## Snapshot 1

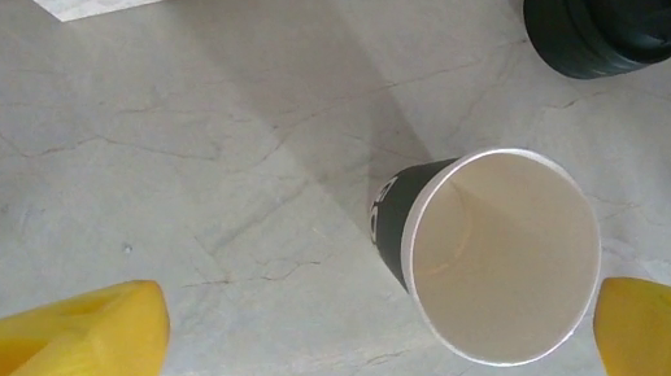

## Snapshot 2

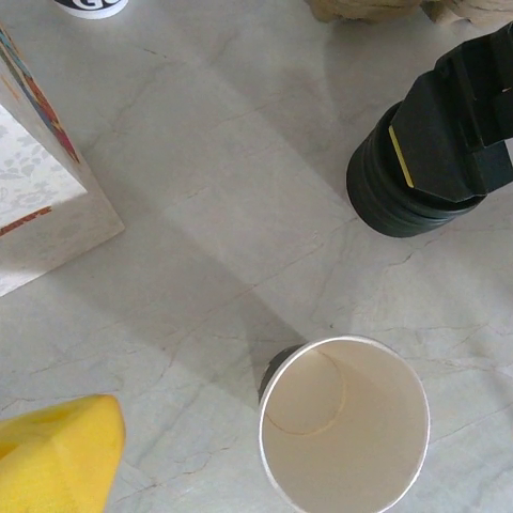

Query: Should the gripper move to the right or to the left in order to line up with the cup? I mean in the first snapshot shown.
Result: Right
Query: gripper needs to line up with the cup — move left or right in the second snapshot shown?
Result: Right
